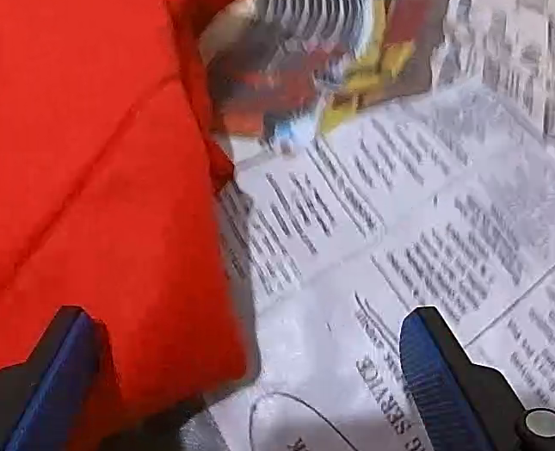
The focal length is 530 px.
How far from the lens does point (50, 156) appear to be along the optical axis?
141mm

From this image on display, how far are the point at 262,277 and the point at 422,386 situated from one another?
0.072 meters

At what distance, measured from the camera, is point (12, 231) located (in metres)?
0.133

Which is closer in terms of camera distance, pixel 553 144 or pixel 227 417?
pixel 227 417

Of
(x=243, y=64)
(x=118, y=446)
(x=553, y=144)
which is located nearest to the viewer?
(x=118, y=446)

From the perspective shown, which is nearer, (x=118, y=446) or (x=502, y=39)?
(x=118, y=446)

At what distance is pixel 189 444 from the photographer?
0.143m

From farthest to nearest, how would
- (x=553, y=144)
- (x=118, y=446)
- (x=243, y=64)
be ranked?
(x=243, y=64) > (x=553, y=144) > (x=118, y=446)

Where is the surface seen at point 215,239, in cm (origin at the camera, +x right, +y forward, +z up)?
(-1.6, 13.5, -0.4)

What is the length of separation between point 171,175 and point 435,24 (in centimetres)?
18.6

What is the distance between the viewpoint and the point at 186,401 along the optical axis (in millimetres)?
149

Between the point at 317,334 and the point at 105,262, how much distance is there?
6.7 centimetres

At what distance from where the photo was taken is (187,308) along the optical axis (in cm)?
12.8

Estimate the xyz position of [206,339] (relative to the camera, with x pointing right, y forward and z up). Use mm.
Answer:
(-18, 132, -29)

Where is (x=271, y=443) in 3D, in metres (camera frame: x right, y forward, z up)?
(-0.001, 0.144, -0.063)

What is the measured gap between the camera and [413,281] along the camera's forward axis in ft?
0.535

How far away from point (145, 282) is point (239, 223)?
0.054 metres

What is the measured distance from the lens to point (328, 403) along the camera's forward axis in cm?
14.8

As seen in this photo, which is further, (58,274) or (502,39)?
(502,39)

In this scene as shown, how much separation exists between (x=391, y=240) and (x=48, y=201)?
107 millimetres

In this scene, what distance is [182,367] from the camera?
0.129 meters

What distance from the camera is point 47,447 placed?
0.264 feet
